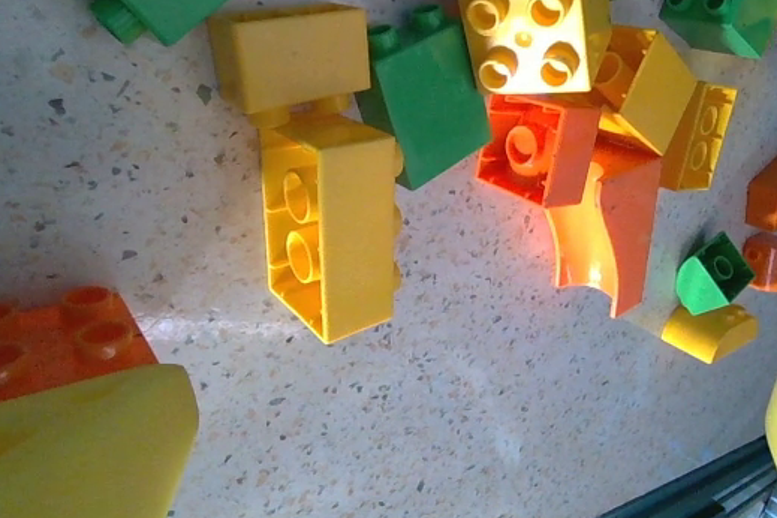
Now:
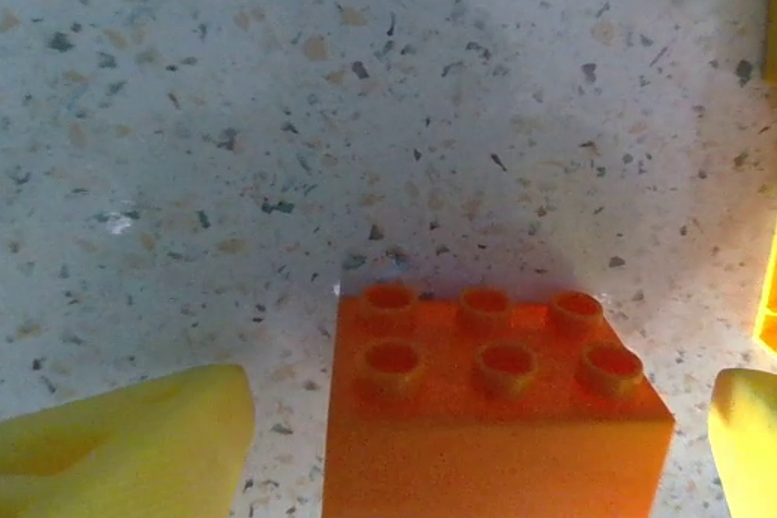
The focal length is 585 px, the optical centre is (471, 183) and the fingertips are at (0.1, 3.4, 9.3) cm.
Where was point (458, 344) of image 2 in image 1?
out of view
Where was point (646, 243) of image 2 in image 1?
[152, 234]
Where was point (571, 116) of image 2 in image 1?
[48, 143]
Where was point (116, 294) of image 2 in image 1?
out of view
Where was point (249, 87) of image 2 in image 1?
out of view
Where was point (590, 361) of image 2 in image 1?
[82, 339]
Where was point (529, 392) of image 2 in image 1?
[19, 378]
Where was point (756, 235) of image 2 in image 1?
[249, 212]
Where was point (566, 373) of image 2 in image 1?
[65, 354]
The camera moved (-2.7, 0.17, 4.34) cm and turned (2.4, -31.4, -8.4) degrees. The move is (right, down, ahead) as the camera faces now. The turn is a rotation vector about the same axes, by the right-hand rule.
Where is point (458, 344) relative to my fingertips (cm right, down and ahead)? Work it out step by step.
Same point in image 1: out of view, so can't triangulate
Estimated depth ≈ 9.0 cm
Right of the camera = (x − centre x) × depth / focal length = (458 − 471) × 9.0 / 585 = -0.2 cm
Down from the camera = (y − centre y) × depth / focal length = (344 − 183) × 9.0 / 585 = 2.5 cm
Offset = (right, down, depth) − fingertips = (-0.2, 2.5, 9.0) − (0.1, 3.4, 9.3) = (-0.3, -0.9, -0.3) cm
If I closed now, would that point be between the fingertips? yes
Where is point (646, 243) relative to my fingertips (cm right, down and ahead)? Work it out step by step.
Same point in image 1: (152, 234)
Lens distortion: small
Corrected for the turn = (152, 234) rotated by (-2.4, 31.4, 8.4) degrees = (493, 232)
Shift in x = 493 − 646 = -153 px
Pixels from centre = 493 − 471 = 22 px
Depth = (focal length × move right − pixels from centre × move ahead) / shift = (585 × (-2.7) − 22 × 4.34) / (-153) = (-1579.5 − 95.48) / (-153) = -1674.98 / (-153) = 10.9 cm
Right of the camera = (x − centre x) × depth / focal length = (646 − 471) × 10.9 / 585 = 3.3 cm
Down from the camera = (y − centre y) × depth / focal length = (243 − 183) × 10.9 / 585 = 1.1 cm
Offset = (right, down, depth) − fingertips = (3.3, 1.1, 10.9) − (0.1, 3.4, 9.3) = (3.2, -2.3, 1.6) cm
If I closed now, would that point be between the fingertips? no
